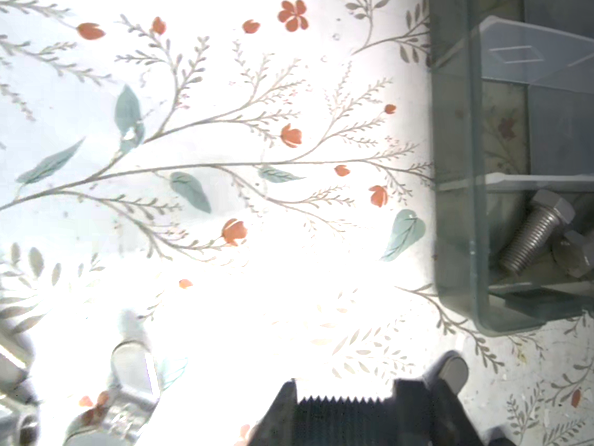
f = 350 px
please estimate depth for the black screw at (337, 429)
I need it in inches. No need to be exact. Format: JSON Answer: {"estimate_in": 4}
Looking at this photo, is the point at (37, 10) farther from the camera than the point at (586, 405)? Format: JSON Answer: {"estimate": false}
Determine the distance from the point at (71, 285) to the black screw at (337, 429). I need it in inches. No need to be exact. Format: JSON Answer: {"estimate_in": 5}
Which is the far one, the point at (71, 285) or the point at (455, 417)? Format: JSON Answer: {"estimate": "point at (71, 285)"}
